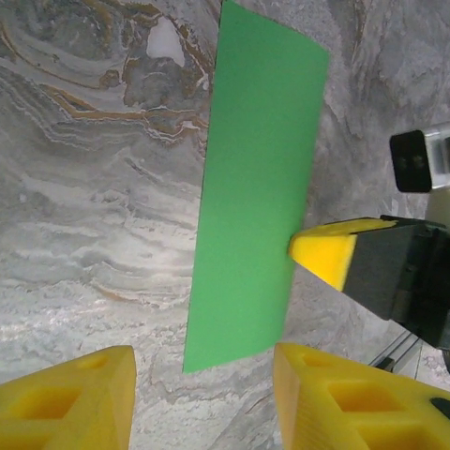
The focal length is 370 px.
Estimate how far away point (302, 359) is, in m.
0.08
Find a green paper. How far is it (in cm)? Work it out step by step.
Position in the image: (272, 69)
Edges: (239, 357), (276, 24)
Apparent size = sqrt((276 - 239)**2 + (357 - 24)**2) = 335 px
True size ~ 20.8 cm
Depth = focal length * true size / apparent size = 370 * 20.8 / 335 = 23.0 cm
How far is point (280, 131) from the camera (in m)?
0.23
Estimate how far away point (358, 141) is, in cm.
31.8
